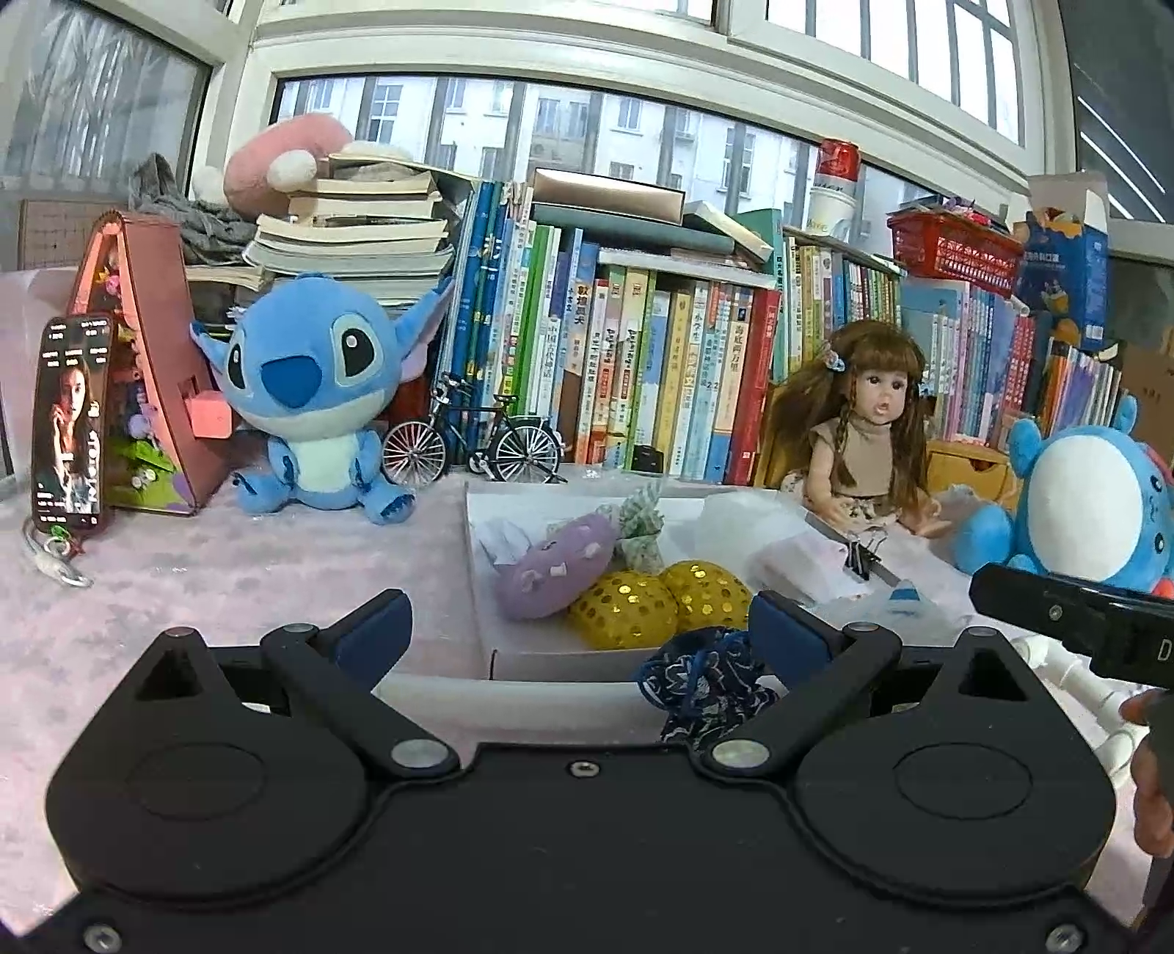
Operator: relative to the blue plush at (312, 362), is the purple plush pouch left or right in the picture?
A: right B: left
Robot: A
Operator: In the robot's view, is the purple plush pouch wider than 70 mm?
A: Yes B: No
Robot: B
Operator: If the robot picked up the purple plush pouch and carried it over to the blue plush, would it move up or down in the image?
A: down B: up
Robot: B
